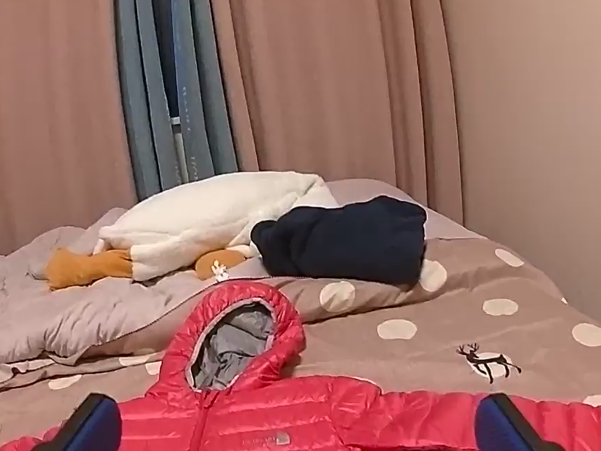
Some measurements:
How much length does the dark blue garment near 376,238 have?
1: 68 cm
2: 32 cm
3: 145 cm
4: 15 cm
-> 2
the depth at the dark blue garment near 376,238?
1: 76 cm
2: 218 cm
3: 129 cm
4: 45 cm
-> 1
